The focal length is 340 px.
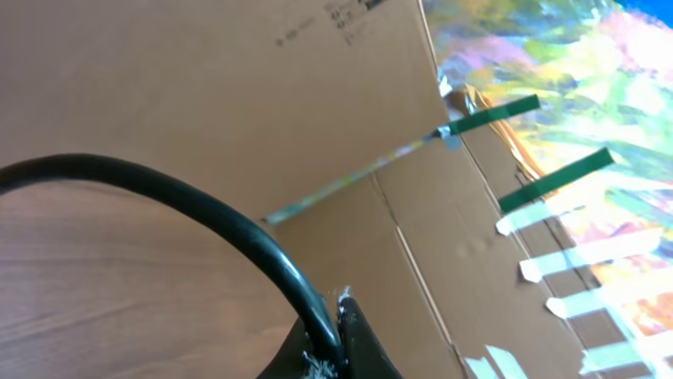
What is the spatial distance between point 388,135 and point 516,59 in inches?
18.78

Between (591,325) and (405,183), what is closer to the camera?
(591,325)

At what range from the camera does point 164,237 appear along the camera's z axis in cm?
83.3

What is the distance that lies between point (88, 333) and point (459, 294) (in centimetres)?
90.0

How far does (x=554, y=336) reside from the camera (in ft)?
2.958

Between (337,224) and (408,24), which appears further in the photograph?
(337,224)

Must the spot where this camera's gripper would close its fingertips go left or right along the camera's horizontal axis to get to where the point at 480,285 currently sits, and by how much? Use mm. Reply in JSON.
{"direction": "right", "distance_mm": 418}

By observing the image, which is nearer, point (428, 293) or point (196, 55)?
point (196, 55)

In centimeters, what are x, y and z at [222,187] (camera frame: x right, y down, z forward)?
(-31.8, -0.6, 94.6)

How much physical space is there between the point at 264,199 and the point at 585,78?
3.419 feet

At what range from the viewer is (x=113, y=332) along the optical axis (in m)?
0.623

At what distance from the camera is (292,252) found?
1266mm

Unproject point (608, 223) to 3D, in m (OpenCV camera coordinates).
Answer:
(0.731, 0.091, 0.912)

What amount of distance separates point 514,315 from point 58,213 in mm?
1111

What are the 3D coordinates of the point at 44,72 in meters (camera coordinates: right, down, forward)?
(-0.406, -0.163, 0.469)

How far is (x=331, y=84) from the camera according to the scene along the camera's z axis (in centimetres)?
73.4

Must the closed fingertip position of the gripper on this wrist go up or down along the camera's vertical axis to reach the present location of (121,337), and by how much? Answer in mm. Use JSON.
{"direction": "down", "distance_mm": 241}

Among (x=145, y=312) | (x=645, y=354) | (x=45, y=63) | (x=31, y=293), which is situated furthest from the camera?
(x=645, y=354)

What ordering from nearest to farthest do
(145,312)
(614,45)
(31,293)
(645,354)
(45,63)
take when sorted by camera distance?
(45,63) → (31,293) → (145,312) → (645,354) → (614,45)

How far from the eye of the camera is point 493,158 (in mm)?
1047

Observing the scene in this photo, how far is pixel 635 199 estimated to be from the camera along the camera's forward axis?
902 mm

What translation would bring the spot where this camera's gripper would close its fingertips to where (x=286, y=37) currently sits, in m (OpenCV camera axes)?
(-0.085, -0.292, 0.482)

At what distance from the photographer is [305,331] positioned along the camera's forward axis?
70 millimetres

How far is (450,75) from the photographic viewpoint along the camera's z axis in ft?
3.718

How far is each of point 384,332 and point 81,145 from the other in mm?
927

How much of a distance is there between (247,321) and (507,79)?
3.502ft

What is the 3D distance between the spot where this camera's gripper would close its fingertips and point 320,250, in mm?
1141
